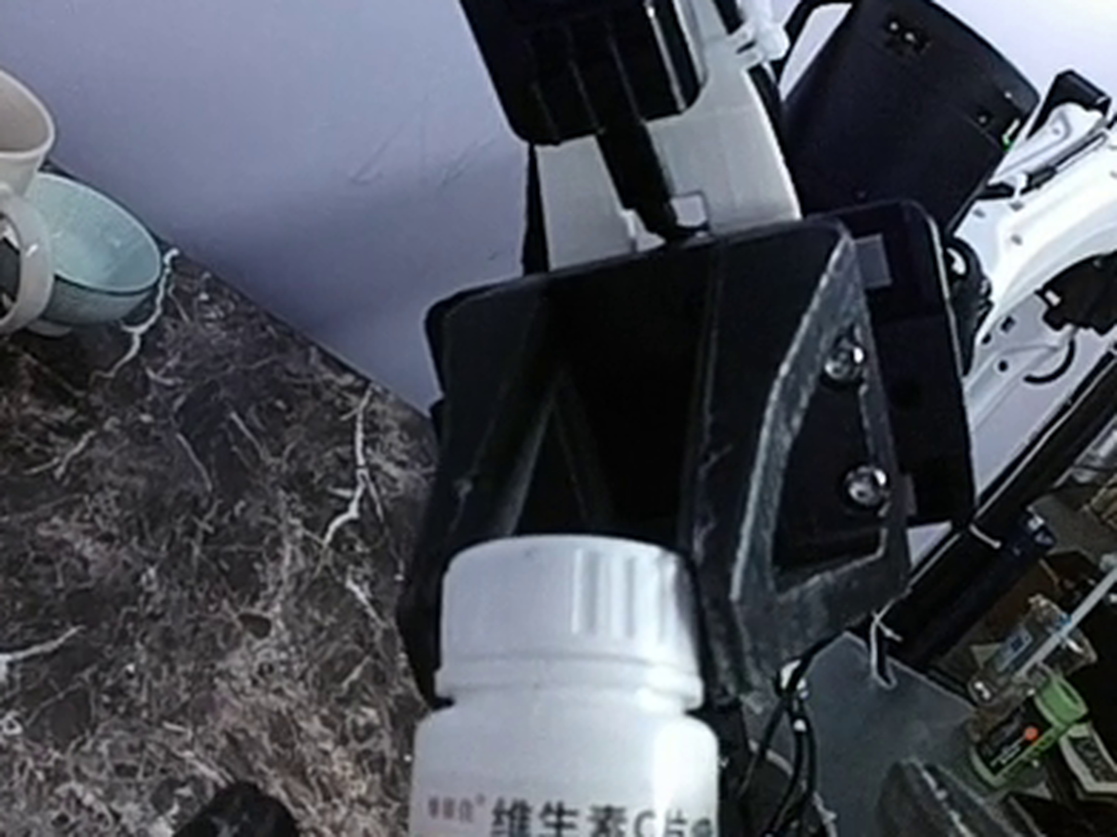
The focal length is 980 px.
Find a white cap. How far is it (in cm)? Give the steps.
Location: (538, 598)
Opposite edges: (444, 608), (695, 619)
Apparent span = √((695 − 444)² + (619 − 608)²) = 251 px
Actual span ≈ 2.6 cm
Distance = focal length × actual span / apparent span = 980 × 2.6 / 251 = 10.2 cm
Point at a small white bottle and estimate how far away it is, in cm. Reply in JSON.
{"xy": [564, 832], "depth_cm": 8.2}
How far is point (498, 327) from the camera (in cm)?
16.0
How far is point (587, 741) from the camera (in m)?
0.087
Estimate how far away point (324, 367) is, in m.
0.681
